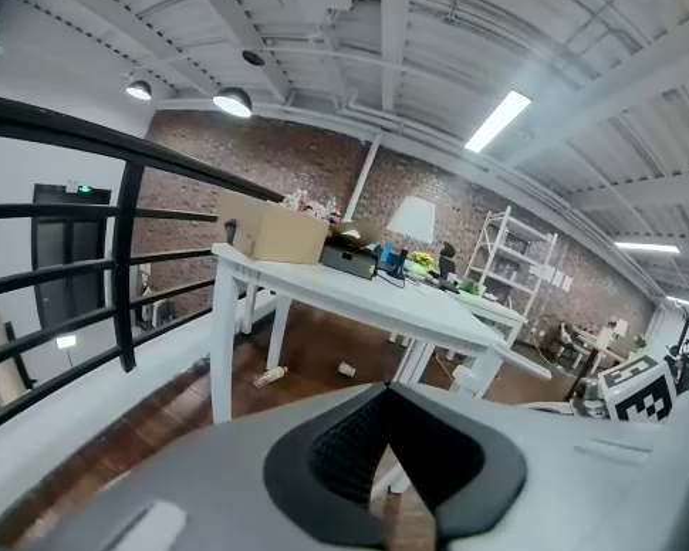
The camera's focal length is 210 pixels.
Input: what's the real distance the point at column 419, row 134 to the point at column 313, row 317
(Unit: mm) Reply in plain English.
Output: Between the point at column 419, row 134 and the point at column 313, row 317, the distance is 2971 mm.
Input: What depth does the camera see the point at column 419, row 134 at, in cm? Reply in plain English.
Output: The range from the camera to the point at column 419, row 134 is 276.6 cm.
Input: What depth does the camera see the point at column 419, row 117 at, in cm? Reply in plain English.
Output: The point at column 419, row 117 appears at a camera distance of 289.4 cm.
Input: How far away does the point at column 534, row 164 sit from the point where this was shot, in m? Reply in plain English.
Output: From the lens, the point at column 534, row 164 is about 2.436 m away.
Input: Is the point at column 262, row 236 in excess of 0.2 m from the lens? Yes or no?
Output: Yes.
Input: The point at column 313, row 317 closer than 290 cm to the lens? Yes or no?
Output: Yes.
